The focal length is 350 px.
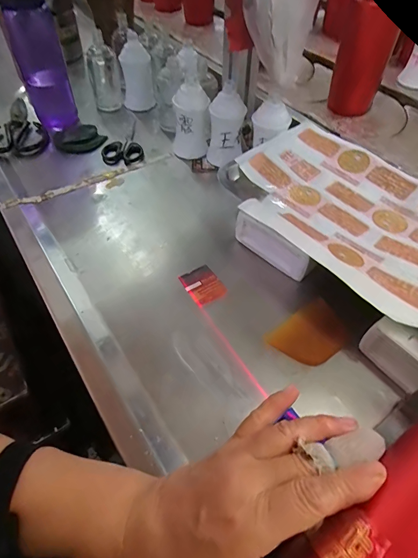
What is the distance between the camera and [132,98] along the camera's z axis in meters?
0.65

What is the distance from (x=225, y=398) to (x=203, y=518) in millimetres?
144

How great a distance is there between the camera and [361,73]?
56.7 cm

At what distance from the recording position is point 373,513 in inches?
7.21

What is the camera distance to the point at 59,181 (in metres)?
0.50

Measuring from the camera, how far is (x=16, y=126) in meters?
0.57

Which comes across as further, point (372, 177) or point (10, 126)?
point (10, 126)

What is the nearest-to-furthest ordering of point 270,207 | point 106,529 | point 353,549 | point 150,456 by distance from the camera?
point 353,549 → point 106,529 → point 150,456 → point 270,207

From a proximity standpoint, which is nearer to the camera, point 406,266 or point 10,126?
point 406,266

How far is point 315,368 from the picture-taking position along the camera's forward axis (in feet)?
1.16

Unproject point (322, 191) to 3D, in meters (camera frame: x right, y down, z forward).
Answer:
(0.147, -0.113, 0.453)

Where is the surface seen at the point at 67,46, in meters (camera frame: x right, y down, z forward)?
(-0.287, -0.472, 0.714)

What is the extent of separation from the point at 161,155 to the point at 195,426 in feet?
1.39

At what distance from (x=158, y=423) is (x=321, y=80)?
27.86 inches

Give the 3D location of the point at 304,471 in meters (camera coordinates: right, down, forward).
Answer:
(0.054, 0.110, 0.201)

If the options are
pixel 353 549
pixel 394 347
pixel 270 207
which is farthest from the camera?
pixel 270 207

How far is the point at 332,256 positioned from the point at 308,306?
6.4 centimetres

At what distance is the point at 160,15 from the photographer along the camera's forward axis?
956mm

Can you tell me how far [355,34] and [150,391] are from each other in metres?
0.58

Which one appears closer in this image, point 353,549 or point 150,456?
point 353,549

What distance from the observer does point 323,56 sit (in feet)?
2.40

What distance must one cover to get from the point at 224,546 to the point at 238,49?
554mm

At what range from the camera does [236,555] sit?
179mm
